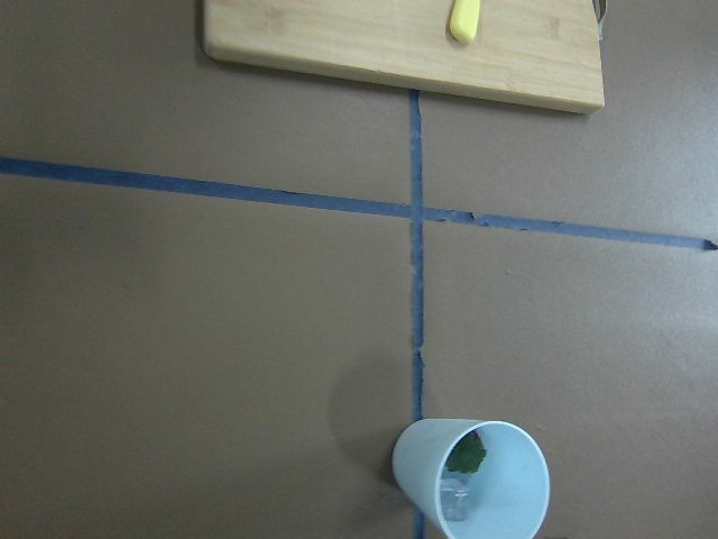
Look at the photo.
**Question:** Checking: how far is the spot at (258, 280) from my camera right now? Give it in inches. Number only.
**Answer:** 15.8

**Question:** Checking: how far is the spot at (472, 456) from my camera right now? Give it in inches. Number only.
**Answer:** 16.0

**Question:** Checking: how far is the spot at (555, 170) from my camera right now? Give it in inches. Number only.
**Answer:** 19.0

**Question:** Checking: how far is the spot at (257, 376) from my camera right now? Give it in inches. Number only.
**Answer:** 15.4

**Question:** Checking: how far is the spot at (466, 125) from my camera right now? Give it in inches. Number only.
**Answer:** 18.3

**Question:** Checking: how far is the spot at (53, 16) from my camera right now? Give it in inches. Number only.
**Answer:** 15.1

